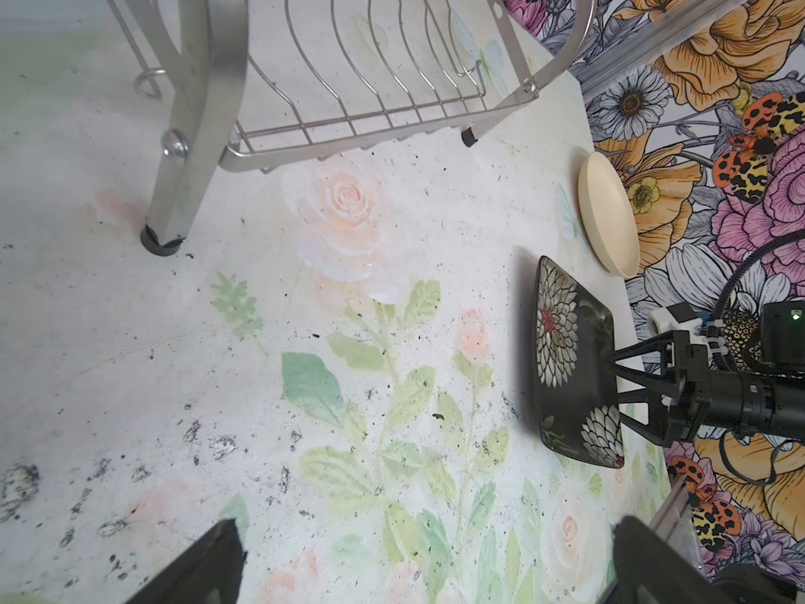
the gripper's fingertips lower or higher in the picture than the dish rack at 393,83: Lower.
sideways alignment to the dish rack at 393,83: Left by 1 in.
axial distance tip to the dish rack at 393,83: 13 in.
